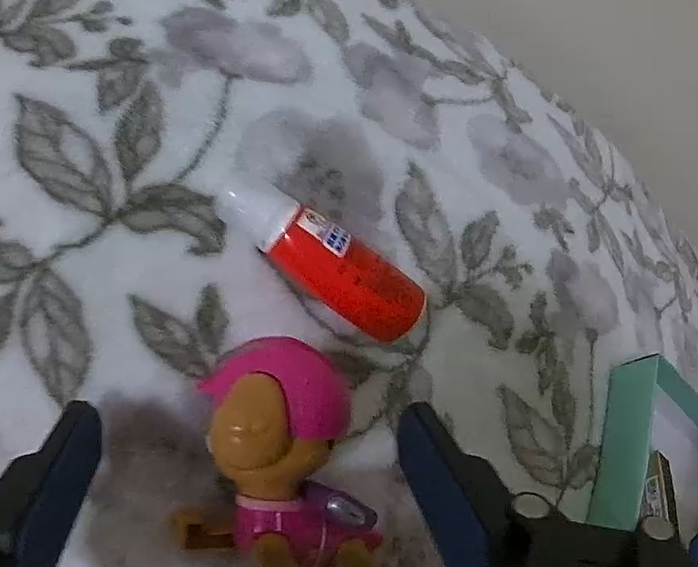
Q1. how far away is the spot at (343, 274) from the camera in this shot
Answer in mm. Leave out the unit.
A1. 149

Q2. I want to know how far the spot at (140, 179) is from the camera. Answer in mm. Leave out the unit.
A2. 146

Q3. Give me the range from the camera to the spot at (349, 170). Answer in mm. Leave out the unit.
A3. 189

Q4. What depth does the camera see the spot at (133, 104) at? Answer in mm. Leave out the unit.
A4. 152

